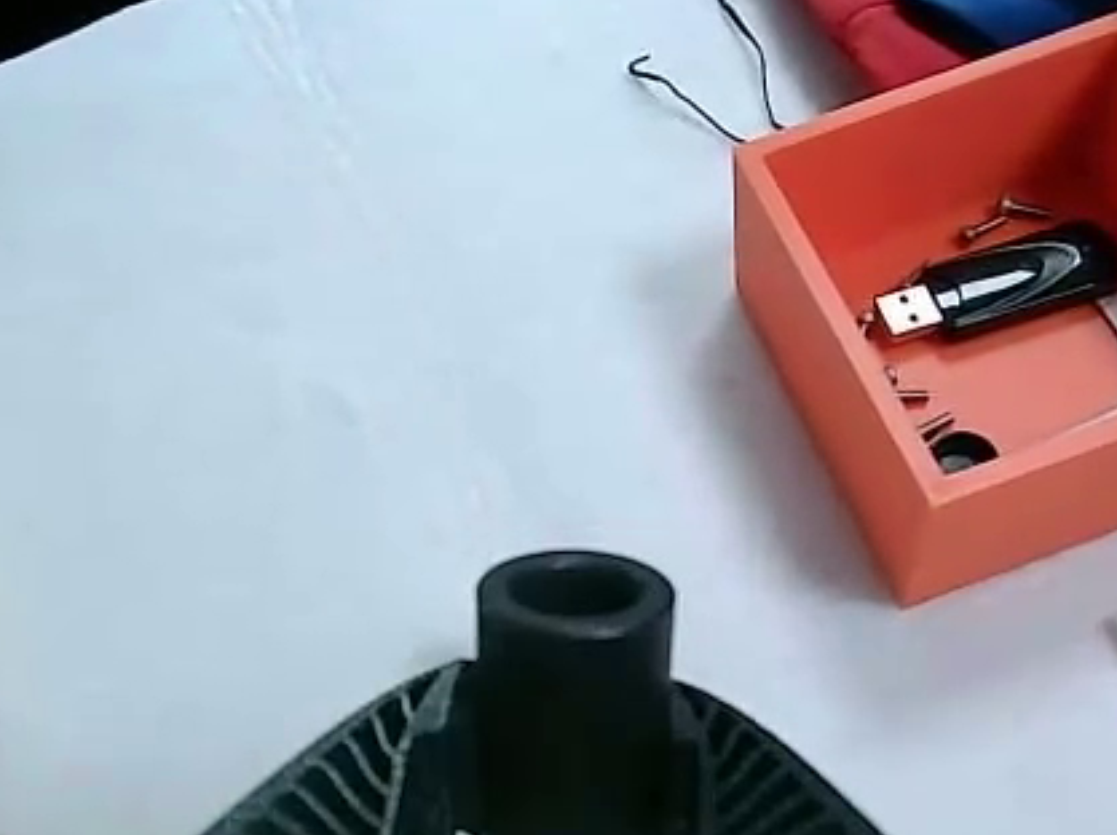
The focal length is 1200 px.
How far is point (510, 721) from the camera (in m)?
0.13
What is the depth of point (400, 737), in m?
0.12
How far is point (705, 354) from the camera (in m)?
0.31
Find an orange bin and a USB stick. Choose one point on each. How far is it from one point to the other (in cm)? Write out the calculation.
Orange bin: at (1067, 491), depth ≈ 24.4 cm
USB stick: at (989, 293), depth ≈ 29.1 cm
Difference in the image plane ≈ 4.9 cm
Depth difference = 29.1 - 24.4 = 4.7 cm
Straight-line distance = sqrt(difference in the image plane^2 + depth difference^2) = sqrt(4.9^2 + 4.7^2) = 6.8 cm
